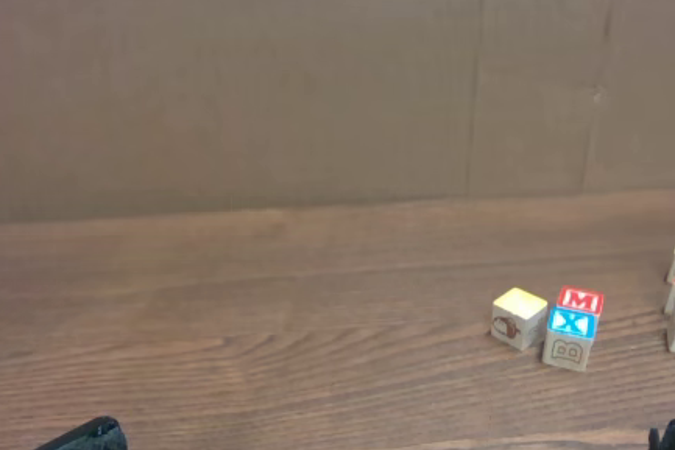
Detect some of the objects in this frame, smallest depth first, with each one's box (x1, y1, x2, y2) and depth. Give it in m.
wooden letter block: [542, 307, 597, 372]; 0.342 m
wooden letter block: [491, 288, 547, 350]; 0.364 m
wooden letter block: [557, 287, 605, 316]; 0.375 m

